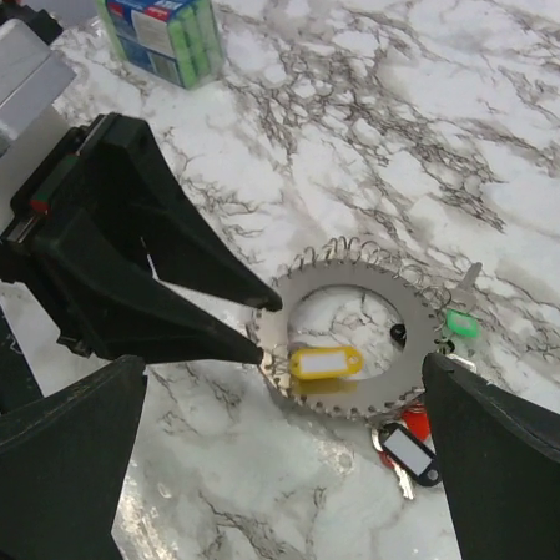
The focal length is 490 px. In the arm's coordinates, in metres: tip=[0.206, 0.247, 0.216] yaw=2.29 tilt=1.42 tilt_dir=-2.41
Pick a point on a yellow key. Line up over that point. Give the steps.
Yellow key: at (312, 362)
Where the gripper would land: (309, 491)
Offset right in the image: about 0.005 m
Offset up in the image: about 0.080 m
Image right, in the arm's axes = (cos(yaw), sin(yaw)) = (cos(2.29), sin(2.29)) = (-0.659, 0.752)
Image up, in the arm's axes = (-sin(yaw), cos(yaw)) = (-0.752, -0.659)
Move = offset right * image right + offset up * image up = 0.005 * (-0.659, 0.752) + 0.080 * (-0.752, -0.659) = (-0.063, -0.049) m
Target = tip + move = (0.206, 0.247) + (-0.063, -0.049) = (0.143, 0.198) m
Distance to move = sqrt((-0.063)^2 + (-0.049)^2) = 0.080 m
Lined up before moving (within 0.02 m)? 0.080 >= 0.02, so no
